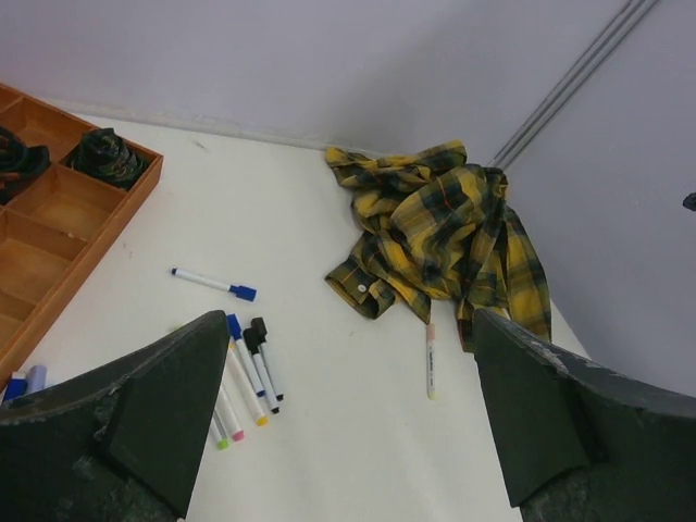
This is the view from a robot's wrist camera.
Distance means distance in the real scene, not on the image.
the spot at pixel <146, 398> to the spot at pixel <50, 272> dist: 0.446 m
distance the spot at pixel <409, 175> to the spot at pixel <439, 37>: 0.243 m
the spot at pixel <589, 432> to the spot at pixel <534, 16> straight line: 0.858 m
